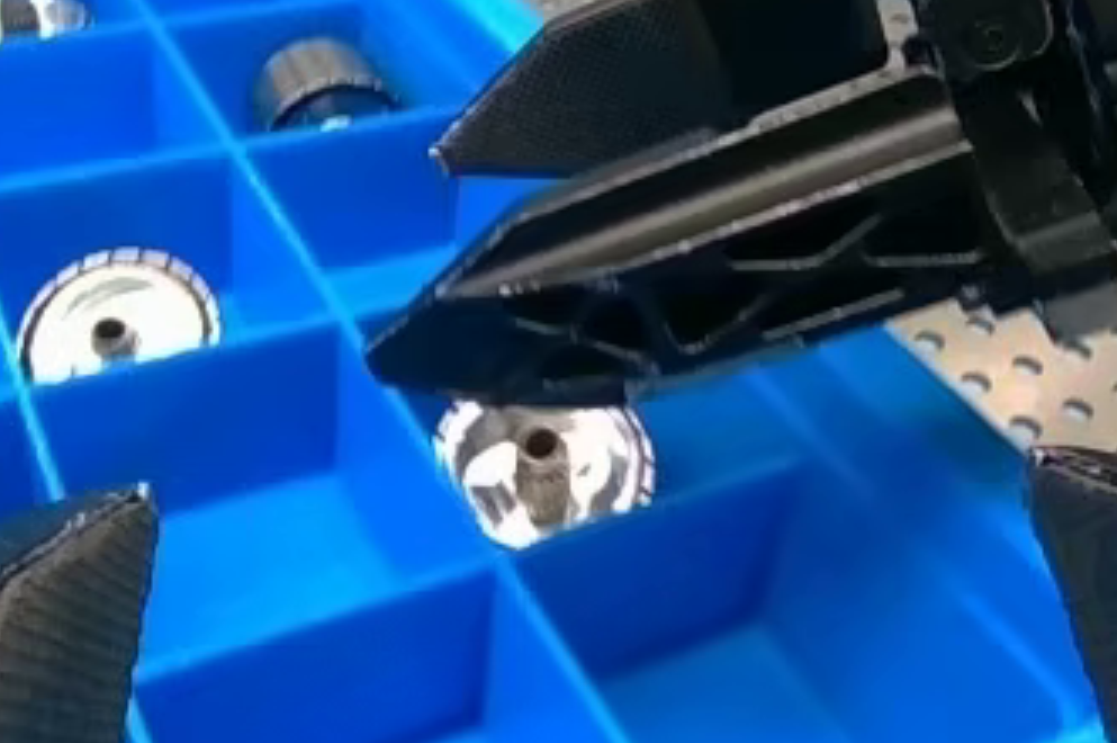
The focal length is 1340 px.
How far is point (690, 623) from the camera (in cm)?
20.5
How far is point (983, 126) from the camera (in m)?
0.141
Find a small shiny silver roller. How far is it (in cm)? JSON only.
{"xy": [315, 82], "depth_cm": 27.3}
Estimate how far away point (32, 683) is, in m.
0.079
